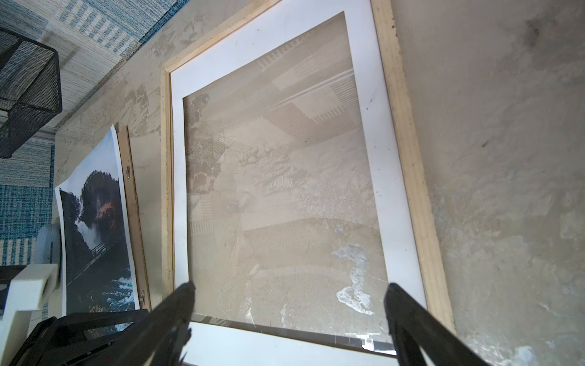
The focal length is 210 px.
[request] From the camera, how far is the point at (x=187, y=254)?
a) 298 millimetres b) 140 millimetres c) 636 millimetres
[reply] a
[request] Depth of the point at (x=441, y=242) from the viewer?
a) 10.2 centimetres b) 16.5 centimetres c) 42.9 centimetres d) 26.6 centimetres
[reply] b
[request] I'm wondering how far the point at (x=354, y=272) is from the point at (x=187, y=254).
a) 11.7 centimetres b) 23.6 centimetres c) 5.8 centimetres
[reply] b
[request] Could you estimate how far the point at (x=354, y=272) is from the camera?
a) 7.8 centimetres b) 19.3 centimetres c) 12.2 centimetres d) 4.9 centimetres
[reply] b
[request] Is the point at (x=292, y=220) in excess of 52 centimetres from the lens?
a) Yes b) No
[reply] b
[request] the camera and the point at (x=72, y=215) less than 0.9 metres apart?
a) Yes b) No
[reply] a
